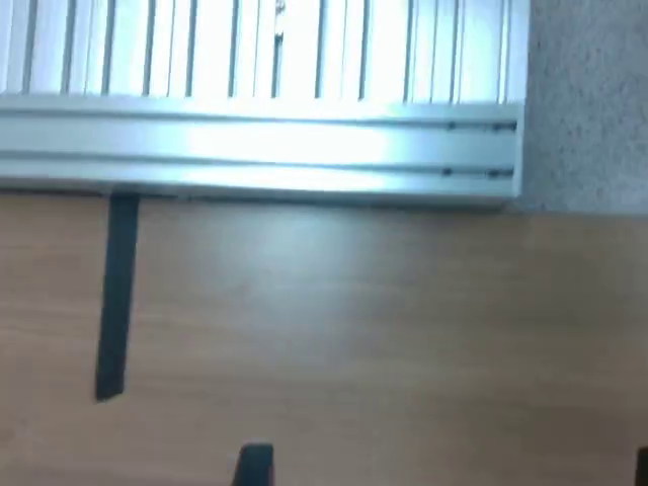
the brown wood-grain tabletop near (385,324) distance from lens - 0.46 m.
3D dist the surface at (563,16) to the brown wood-grain tabletop near (385,324) - 0.94 m.
Euclidean the dark strip near (117,294)–the surface at (489,219) - 0.29 m.
closer one (the dark strip near (117,294), the ribbed aluminium platform near (263,101)) - The ribbed aluminium platform.
depth of the surface at (489,219) - 0.46 m.
the surface at (185,313) depth value - 0.48 m.
